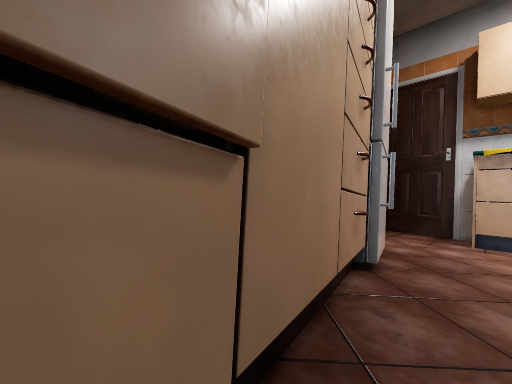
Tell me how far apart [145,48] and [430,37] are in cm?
412.2

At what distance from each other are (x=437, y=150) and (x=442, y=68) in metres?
1.02

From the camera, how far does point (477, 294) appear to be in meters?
0.95

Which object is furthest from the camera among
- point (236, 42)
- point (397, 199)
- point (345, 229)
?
point (397, 199)

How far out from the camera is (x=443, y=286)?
3.374 ft

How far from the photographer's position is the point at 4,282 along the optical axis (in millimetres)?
108

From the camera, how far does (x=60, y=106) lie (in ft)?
0.41

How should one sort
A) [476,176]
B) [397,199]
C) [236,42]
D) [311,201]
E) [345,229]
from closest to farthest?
[236,42] → [311,201] → [345,229] → [476,176] → [397,199]

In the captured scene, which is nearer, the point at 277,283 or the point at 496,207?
the point at 277,283

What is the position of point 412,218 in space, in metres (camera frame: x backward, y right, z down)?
(-3.012, 2.030, 0.344)

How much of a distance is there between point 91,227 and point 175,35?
0.14 m

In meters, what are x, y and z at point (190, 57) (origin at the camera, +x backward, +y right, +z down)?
(-0.169, -0.048, -0.098)

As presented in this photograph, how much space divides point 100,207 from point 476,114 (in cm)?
370.5

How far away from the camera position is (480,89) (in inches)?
93.67

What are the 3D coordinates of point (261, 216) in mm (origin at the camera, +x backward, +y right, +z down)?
(-304, 7, 32)

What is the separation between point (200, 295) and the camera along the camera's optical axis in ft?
0.70

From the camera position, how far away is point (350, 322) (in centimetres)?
67.2

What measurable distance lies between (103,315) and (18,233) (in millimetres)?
69

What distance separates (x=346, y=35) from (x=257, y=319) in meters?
0.78

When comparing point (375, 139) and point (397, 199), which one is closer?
point (375, 139)

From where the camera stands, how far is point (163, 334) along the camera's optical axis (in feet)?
0.60

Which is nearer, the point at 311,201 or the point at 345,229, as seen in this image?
the point at 311,201

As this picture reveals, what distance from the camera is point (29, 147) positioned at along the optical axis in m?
0.11
